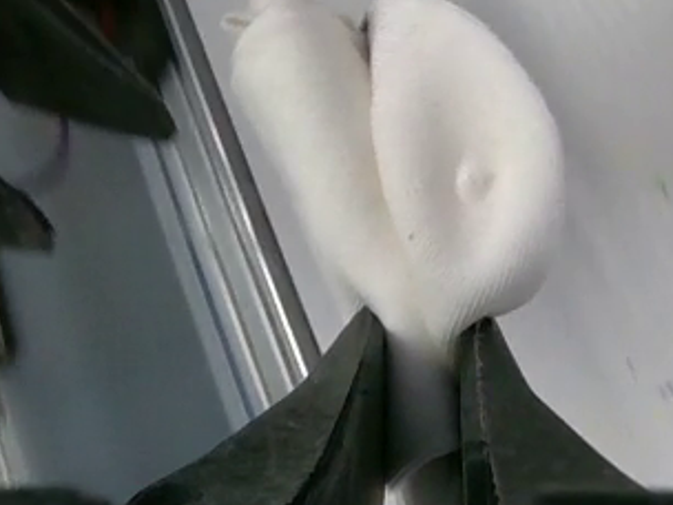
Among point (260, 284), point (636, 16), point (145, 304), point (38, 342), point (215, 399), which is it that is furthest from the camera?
point (38, 342)

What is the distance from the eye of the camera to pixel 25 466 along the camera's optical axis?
87.3 cm

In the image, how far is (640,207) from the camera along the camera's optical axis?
283mm

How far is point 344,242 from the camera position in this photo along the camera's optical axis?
0.141m

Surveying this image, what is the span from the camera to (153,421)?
62.1 centimetres

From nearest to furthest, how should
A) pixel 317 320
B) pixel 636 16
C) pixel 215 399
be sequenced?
pixel 636 16 → pixel 317 320 → pixel 215 399

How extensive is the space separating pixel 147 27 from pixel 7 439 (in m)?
0.531

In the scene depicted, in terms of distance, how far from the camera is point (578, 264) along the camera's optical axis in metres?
0.308

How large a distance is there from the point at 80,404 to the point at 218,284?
10.55 inches

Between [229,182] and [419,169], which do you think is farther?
[229,182]

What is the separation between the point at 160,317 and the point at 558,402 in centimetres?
33.4

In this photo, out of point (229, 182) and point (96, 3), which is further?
point (96, 3)

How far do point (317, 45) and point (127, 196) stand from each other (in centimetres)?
48.5

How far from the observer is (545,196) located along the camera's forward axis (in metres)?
0.124

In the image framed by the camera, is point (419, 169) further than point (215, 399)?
No

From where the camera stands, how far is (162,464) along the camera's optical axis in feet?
2.030

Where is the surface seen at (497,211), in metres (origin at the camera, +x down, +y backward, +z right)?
(-0.006, -0.129, 0.024)

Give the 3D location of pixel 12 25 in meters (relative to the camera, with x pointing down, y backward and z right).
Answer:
(-0.053, -0.212, -0.075)

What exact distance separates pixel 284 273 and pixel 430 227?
340 millimetres

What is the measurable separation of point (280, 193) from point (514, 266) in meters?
0.336

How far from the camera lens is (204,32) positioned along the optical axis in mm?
506

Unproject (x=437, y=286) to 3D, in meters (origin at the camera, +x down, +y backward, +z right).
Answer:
(0.005, -0.131, 0.015)

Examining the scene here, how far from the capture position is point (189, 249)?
0.545 m
